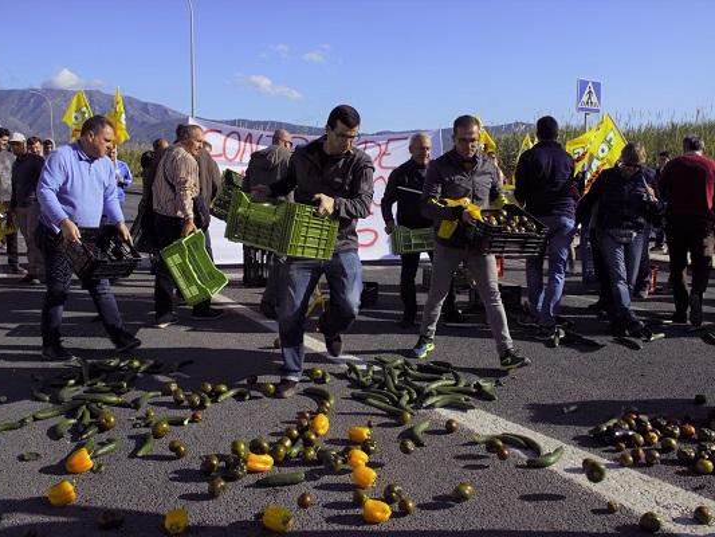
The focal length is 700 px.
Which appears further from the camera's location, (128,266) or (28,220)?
(28,220)

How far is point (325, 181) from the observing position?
5.65 meters

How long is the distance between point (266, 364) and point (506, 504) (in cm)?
328

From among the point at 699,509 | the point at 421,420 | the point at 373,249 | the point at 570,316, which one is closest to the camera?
the point at 699,509

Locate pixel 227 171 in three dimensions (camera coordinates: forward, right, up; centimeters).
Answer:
(1025, -189, 141)

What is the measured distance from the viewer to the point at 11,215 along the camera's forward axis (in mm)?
11598

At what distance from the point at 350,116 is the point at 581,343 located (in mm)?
3738

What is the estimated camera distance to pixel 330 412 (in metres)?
5.30

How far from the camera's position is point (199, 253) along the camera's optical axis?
7.21m

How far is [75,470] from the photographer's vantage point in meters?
4.20

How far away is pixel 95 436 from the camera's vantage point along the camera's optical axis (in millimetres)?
4807

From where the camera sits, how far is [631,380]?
6.18 meters

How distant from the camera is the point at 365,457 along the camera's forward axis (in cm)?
430

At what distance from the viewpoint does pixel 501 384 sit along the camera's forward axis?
6.01 m

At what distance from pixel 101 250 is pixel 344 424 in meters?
2.93

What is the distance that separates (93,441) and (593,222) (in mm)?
6081

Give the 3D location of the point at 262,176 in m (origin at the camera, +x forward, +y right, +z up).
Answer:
(8.89, -1.20, 1.16)

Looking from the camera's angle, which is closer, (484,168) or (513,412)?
(513,412)

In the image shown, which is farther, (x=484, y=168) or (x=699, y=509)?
(x=484, y=168)

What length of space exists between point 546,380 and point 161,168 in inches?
182

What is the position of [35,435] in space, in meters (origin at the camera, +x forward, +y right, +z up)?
(4.84, -2.19, -1.14)

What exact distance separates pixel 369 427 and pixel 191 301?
2861 millimetres

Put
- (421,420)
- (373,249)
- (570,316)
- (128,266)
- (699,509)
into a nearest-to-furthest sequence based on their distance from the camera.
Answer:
(699,509)
(421,420)
(128,266)
(570,316)
(373,249)
